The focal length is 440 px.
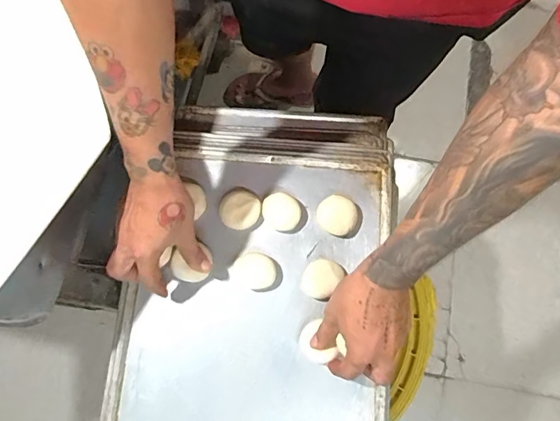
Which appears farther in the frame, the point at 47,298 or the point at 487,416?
the point at 487,416

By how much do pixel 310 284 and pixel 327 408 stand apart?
144 mm

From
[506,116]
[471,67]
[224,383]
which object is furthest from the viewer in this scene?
[471,67]

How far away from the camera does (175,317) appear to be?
54.3 cm

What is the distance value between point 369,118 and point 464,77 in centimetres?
78.9

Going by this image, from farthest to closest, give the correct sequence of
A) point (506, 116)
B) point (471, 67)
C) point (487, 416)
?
point (471, 67), point (487, 416), point (506, 116)

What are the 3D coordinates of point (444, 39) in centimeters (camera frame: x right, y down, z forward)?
(23.8, -24.8, 63.9)

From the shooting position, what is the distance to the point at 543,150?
309 mm

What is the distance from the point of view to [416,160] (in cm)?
128.6

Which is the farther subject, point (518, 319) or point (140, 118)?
point (518, 319)

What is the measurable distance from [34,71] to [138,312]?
38.9 cm

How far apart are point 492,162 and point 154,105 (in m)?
0.291

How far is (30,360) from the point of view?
106.4cm

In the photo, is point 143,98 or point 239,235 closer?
point 143,98

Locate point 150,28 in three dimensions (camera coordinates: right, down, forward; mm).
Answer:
(-108, -152, 369)

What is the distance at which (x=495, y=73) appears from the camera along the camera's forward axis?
4.394ft

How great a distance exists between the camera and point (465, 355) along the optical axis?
1.129 m

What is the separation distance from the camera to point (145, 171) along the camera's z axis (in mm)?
435

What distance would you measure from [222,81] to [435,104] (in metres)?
0.646

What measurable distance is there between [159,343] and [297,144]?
0.322 meters

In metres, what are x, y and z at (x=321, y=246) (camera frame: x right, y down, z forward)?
(0.054, 0.046, 0.572)

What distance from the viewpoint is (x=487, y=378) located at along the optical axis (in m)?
1.128

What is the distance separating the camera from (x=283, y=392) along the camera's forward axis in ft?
1.720
